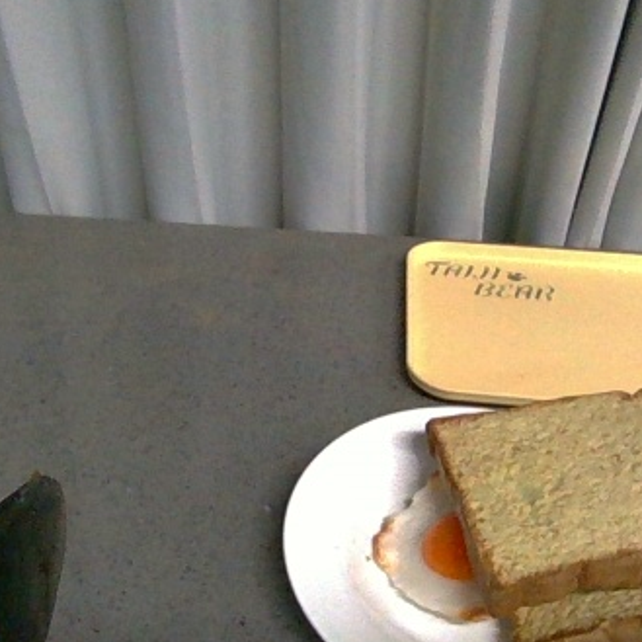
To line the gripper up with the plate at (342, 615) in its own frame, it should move 1.0 centimetres right and 20.9 centimetres down.
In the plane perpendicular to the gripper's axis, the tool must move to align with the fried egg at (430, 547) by 5.6 centimetres right and 21.4 centimetres down.
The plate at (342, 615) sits 26.4 centimetres from the gripper's fingertips.
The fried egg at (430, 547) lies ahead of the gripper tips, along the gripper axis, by 20.8 centimetres.
